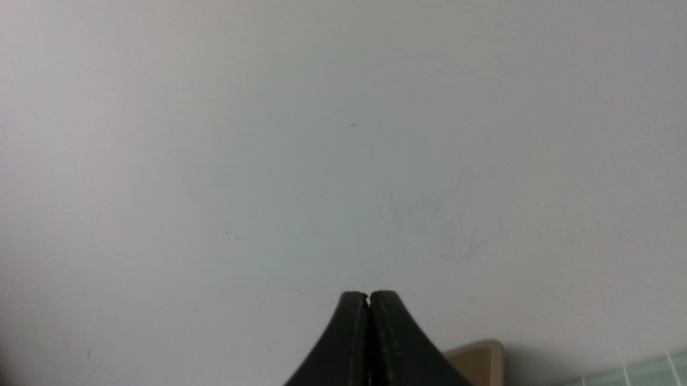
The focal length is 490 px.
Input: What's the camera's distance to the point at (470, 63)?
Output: I'd estimate 369 mm.
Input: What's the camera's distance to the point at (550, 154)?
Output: I'd estimate 381 mm.
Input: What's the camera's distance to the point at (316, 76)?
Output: I'd estimate 392 mm.
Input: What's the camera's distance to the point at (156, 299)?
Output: I'd estimate 497 mm.
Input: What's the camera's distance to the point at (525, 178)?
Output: I'd estimate 391 mm.
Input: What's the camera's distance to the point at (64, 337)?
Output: I'd estimate 534 mm.
